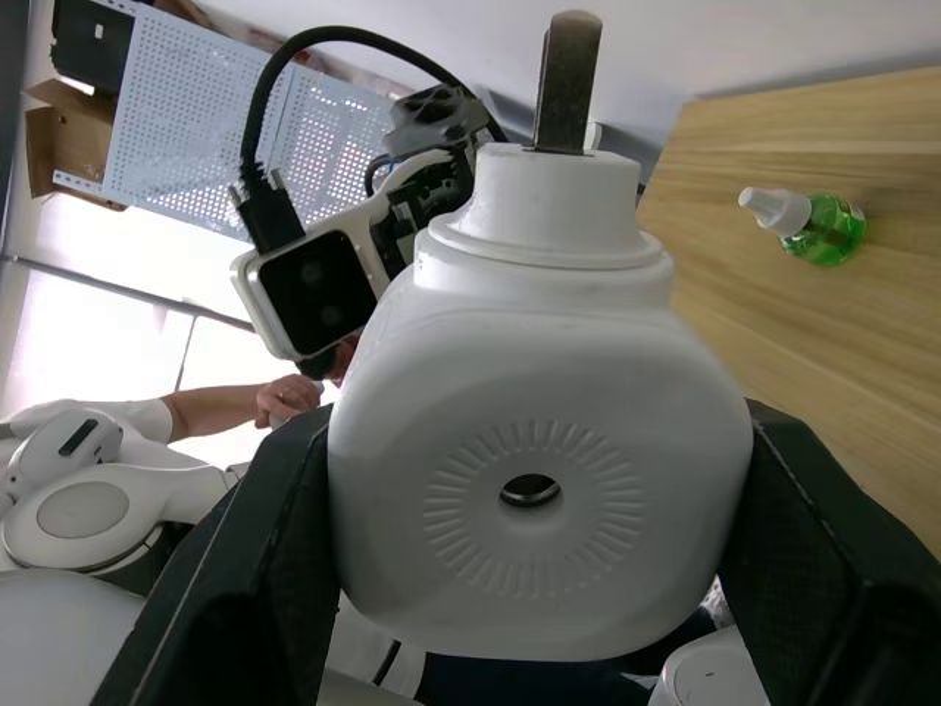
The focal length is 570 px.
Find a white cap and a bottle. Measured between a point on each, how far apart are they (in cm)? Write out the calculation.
White cap: at (782, 212), depth ≈ 37.3 cm
Bottle: at (821, 228), depth ≈ 37.1 cm
Difference in the image plane ≈ 2.7 cm
Depth difference = 37.3 - 37.1 = 0.2 cm
Total distance = √(difference in the image plane² + depth difference²) = √(2.7² + 0.2²) = 2.7 cm
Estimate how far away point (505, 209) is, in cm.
7.3
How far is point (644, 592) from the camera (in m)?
0.08
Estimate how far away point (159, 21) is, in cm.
128.3
